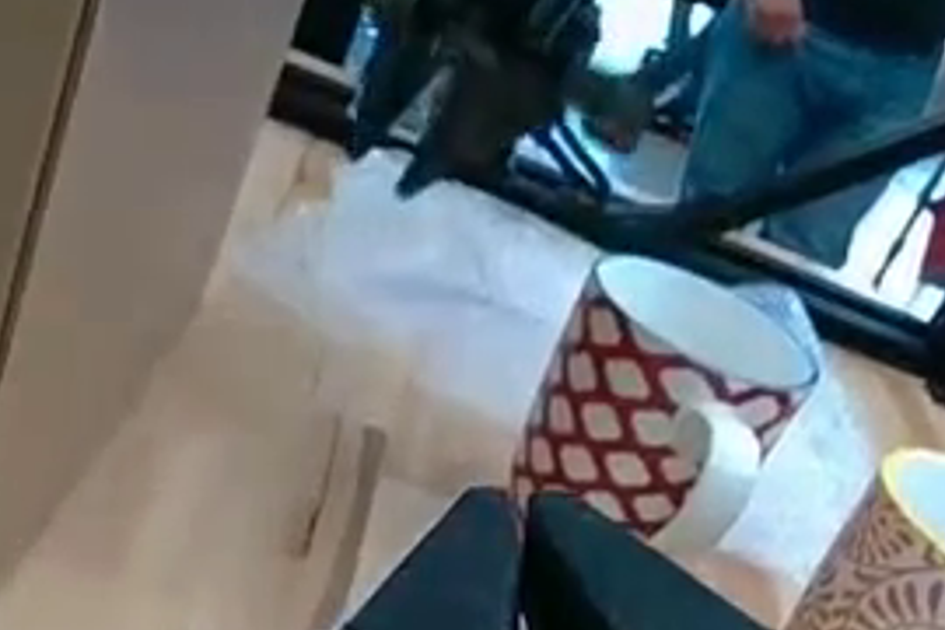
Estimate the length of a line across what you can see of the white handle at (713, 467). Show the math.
Physical size: about 4.6 cm
Edges: (698, 552), (724, 408)
Size in pixels = sqrt((724 - 698)^2 + (552 - 408)^2) = 146 px
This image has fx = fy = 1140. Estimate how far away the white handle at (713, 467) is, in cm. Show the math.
Distance = focal length * physical size / size in pixels = 1140 * 4.6 / 146 = 35.9 cm
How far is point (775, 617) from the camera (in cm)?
43.1
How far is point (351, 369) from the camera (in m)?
0.467
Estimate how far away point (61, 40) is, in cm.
18.0
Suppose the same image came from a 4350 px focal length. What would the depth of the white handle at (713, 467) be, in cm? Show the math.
Distance = focal length * physical size / size in pixels = 4350 * 4.6 / 146 = 137.1 cm
